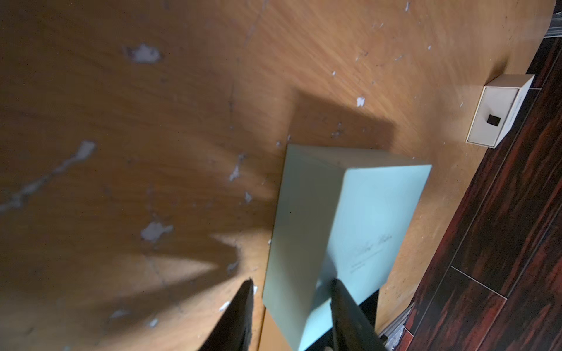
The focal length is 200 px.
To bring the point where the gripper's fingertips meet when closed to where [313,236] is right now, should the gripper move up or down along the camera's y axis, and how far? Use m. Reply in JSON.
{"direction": "up", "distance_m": 0.027}

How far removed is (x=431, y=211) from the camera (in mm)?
342

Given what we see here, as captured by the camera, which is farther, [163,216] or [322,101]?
[322,101]

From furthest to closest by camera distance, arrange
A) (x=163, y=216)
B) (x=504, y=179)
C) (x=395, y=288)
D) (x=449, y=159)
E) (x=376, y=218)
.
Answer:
(x=504, y=179) > (x=395, y=288) > (x=449, y=159) > (x=376, y=218) > (x=163, y=216)

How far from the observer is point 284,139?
9.1 cm

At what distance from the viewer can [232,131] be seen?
7.5 cm

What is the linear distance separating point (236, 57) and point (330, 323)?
125 mm

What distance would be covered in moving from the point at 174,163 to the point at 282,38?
59 millimetres

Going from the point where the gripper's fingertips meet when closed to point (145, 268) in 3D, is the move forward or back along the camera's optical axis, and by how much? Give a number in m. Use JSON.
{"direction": "back", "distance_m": 0.023}

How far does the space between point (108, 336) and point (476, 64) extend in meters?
0.371

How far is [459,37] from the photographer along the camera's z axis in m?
0.174

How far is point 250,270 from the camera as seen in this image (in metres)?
0.108

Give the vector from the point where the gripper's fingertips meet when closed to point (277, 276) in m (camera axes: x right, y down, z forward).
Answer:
(-0.004, 0.000, 0.010)

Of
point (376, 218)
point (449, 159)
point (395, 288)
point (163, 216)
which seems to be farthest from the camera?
point (395, 288)

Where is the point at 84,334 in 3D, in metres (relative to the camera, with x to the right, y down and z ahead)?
(-0.069, 0.051, 0.067)

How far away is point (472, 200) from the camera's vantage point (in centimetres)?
52.1

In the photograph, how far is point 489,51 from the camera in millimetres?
241

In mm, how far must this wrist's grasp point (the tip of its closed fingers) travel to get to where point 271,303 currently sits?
25

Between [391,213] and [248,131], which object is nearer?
[248,131]

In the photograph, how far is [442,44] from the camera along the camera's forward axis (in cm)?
15.9

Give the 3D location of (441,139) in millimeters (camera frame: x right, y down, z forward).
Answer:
(189, -42, 238)

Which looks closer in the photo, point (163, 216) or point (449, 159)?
point (163, 216)

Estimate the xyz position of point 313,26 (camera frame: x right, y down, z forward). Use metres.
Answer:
(0.012, -0.058, 0.082)

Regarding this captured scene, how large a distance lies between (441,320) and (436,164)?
0.542m

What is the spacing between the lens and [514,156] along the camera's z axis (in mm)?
476

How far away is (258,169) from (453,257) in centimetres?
68.9
